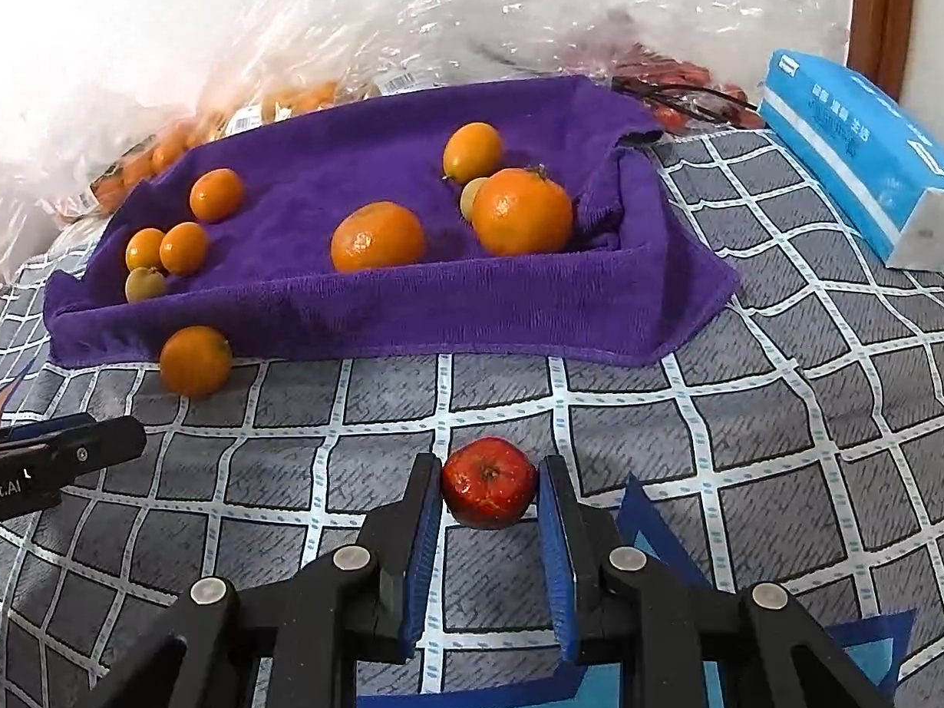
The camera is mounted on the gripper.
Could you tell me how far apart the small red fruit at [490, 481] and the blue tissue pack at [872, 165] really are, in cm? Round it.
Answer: 24
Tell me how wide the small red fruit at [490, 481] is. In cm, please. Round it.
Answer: 2
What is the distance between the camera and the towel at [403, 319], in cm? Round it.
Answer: 17
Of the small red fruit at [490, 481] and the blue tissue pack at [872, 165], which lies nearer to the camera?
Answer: small red fruit
